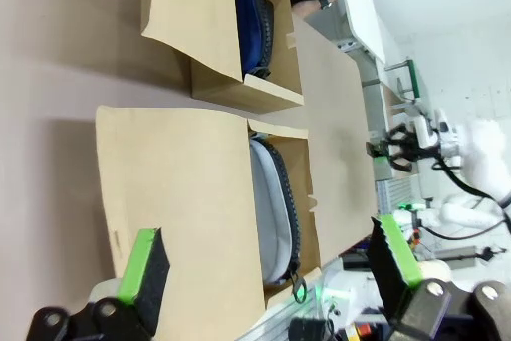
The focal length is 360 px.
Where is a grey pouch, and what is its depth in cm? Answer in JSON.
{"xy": [275, 203], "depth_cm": 48.6}
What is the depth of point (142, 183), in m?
0.309
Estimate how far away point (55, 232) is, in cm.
30.3
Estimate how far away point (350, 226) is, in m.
0.936
